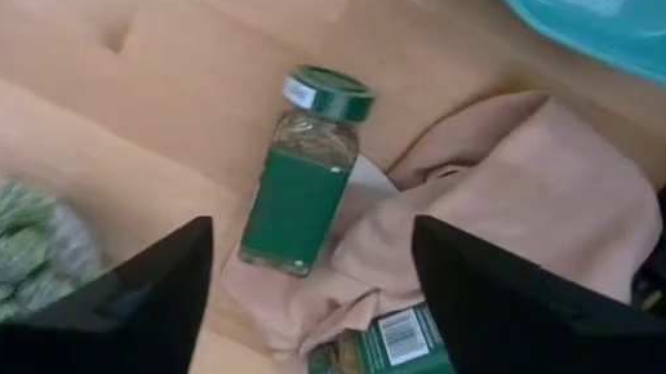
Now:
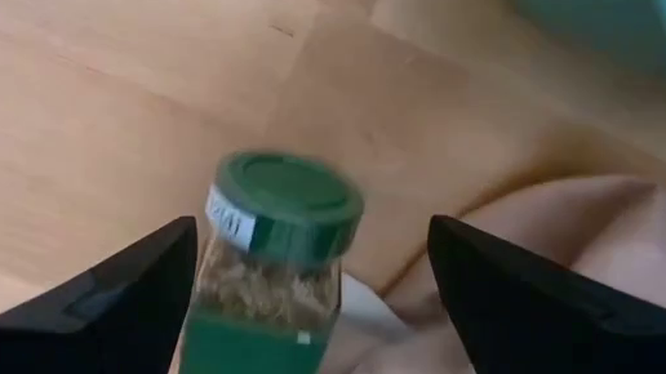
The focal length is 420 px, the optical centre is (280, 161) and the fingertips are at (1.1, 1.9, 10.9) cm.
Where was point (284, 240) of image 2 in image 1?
[331, 103]
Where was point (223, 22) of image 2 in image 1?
out of view
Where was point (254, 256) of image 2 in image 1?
[313, 113]
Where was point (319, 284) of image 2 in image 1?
[348, 140]
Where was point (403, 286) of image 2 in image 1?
[399, 168]
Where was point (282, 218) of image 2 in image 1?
[330, 90]
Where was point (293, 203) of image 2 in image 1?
[337, 86]
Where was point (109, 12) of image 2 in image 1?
out of view
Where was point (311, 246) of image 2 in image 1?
[345, 109]
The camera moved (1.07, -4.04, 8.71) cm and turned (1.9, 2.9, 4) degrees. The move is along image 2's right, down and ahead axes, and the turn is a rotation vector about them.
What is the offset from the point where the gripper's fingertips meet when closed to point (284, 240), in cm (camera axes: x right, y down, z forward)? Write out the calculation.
In image 1: (331, 103)
Lens distortion: small
Without the rotation = (331, 103) rotated by (-1.9, -2.9, -4) degrees = (306, 115)
Parallax in y = 115 - 240 = -125 px
Pixels from centre = 115 - 161 = -46 px
Depth = (focal length * move down - pixels from centre * move ahead) / parallax = (420 * (-4.04) - (-46) * 8.71) / (-125) = (-1696.8 - (-400.66)) / (-125) = -1296.14 / (-125) = 10.4 cm
Right of the camera = (x - centre x) * depth / focal length = (284 - 280) * 10.4 / 420 = 0.1 cm
Down from the camera = (y - centre y) * depth / focal length = (240 - 161) * 10.4 / 420 = 2.0 cm
Offset = (right, down, depth) - fingertips = (0.1, 2.0, 10.4) - (1.1, 1.9, 10.9) = (-1.0, 0.1, -0.5) cm
Between the fingers? yes
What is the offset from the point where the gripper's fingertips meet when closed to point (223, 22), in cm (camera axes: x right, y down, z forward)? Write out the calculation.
In image 1: out of view, so can't triangulate
Estimated depth ≈ 12.8 cm
Right of the camera = (x - centre x) * depth / focal length = (223 - 280) * 12.8 / 420 = -1.7 cm
Down from the camera = (y - centre y) * depth / focal length = (22 - 161) * 12.8 / 420 = -4.2 cm
Offset = (right, down, depth) - fingertips = (-1.7, -4.2, 12.8) - (1.1, 1.9, 10.9) = (-2.8, -6.1, 1.9) cm
Between the fingers? no
